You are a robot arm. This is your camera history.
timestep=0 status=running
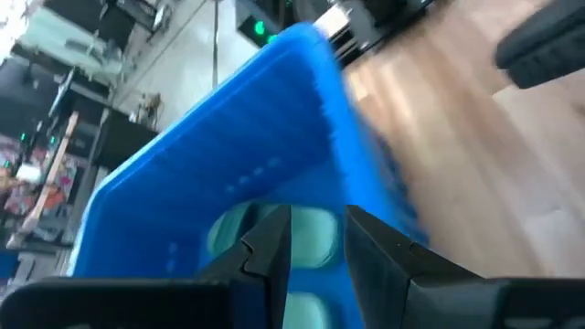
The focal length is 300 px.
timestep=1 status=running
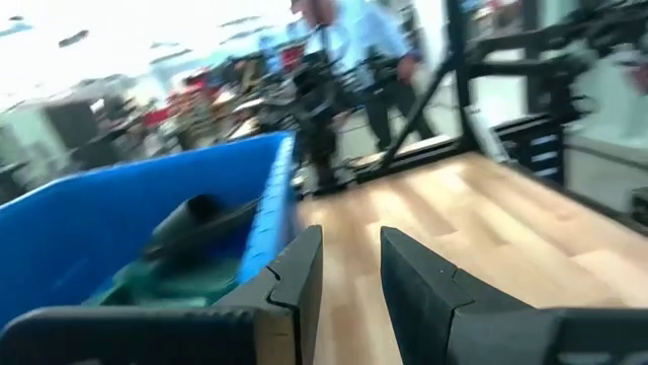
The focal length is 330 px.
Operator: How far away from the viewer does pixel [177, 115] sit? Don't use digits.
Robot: four thousand three hundred ninety-two millimetres
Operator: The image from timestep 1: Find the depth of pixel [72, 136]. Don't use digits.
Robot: four thousand four hundred eighty-four millimetres
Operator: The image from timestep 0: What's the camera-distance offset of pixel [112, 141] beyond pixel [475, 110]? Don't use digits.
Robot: two thousand nine hundred forty-two millimetres
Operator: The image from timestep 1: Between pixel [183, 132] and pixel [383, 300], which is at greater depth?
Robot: pixel [183, 132]
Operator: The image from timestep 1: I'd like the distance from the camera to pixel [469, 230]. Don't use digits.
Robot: five hundred eight millimetres
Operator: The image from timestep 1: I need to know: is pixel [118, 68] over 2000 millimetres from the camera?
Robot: yes
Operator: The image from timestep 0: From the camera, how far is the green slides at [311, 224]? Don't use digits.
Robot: four hundred three millimetres
